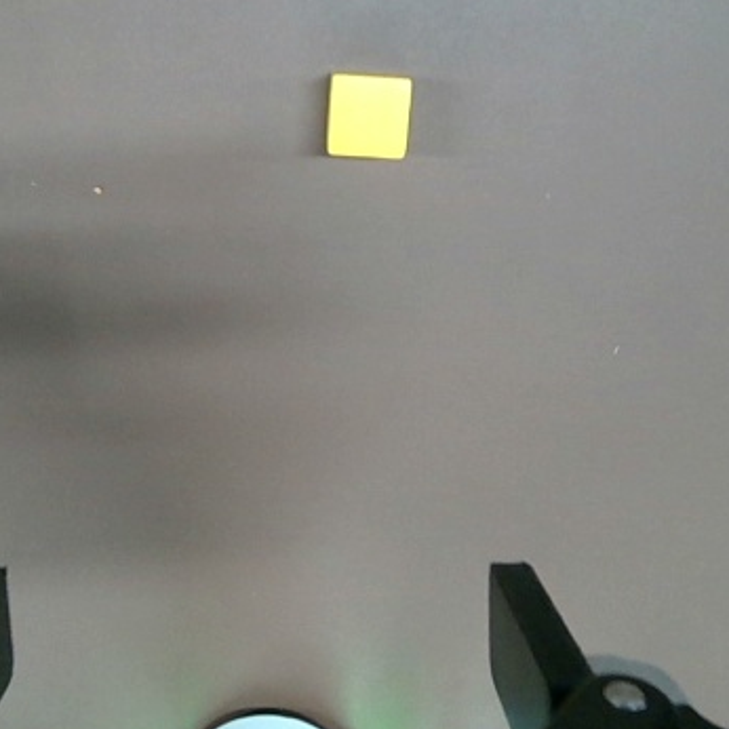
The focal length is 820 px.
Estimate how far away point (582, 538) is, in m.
0.64
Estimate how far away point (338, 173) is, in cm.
56.1
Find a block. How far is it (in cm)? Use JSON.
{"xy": [367, 119], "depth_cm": 50.8}
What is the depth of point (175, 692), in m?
0.70
